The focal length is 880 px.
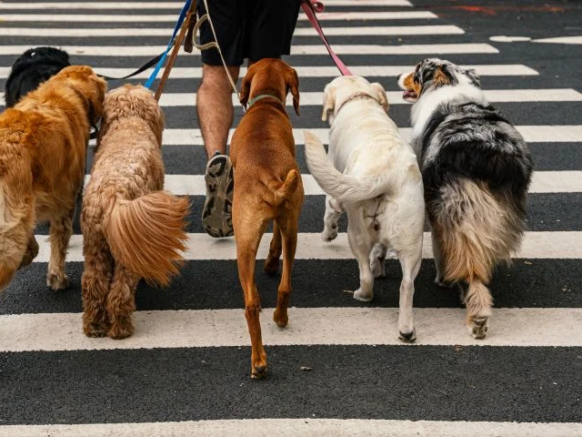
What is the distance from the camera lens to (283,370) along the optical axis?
4.23 m

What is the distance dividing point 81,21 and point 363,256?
7715 mm

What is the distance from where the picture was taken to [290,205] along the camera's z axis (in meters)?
4.24

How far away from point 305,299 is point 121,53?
18.8ft

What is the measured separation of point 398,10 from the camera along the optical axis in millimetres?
12346

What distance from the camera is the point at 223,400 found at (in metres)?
3.97

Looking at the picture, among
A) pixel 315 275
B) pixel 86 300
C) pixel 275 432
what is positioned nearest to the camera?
pixel 275 432

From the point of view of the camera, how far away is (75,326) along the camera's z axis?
4619 millimetres

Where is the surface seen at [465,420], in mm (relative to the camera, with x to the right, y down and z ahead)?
(763, 884, 3893)

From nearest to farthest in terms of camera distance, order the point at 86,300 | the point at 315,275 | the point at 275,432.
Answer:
the point at 275,432
the point at 86,300
the point at 315,275

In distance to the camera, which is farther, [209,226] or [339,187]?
[209,226]

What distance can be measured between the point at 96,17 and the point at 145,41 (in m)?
1.47

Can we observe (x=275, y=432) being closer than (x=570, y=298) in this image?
Yes

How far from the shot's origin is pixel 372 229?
4.54 metres

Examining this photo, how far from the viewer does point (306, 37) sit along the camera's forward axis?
10.8 meters

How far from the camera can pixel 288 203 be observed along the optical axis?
4.22m

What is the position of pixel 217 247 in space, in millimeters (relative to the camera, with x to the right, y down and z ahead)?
(-476, 186, 5681)

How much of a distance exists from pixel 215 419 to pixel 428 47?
24.3 ft

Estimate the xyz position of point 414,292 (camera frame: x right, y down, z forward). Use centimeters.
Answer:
(71, 43, 511)

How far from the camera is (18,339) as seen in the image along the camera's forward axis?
4448mm

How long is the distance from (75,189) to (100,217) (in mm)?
688

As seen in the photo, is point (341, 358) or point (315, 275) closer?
point (341, 358)

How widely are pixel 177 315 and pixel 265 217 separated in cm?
95
